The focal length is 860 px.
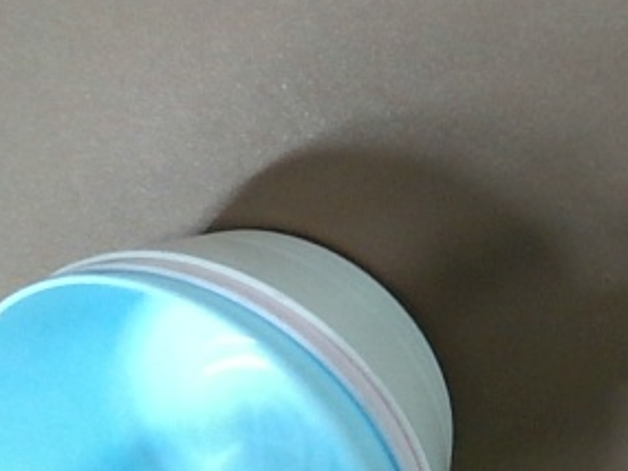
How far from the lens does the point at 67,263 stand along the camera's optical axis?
0.26m

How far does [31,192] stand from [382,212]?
10.6cm

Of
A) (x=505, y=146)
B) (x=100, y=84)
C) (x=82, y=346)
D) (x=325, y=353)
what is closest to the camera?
(x=325, y=353)

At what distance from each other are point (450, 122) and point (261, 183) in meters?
0.05

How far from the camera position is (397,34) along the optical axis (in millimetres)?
192

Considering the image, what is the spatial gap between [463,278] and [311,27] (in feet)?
0.23

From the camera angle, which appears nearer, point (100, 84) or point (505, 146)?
point (505, 146)

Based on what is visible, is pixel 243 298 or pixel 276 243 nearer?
pixel 243 298

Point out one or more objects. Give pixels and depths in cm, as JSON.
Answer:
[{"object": "blue bowl", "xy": [153, 447], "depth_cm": 22.8}]

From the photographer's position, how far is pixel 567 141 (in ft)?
0.60

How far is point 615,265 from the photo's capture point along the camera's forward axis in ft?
0.61

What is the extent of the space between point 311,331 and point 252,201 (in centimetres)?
6.8

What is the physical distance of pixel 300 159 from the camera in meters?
0.21

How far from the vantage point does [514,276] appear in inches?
7.80

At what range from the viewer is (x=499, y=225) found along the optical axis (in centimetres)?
19.6

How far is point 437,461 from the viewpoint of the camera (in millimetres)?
176

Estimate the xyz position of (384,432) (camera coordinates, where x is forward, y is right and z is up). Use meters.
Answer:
(0.159, 0.013, -0.037)

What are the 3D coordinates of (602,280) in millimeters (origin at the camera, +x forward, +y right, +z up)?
(189, 66, -10)
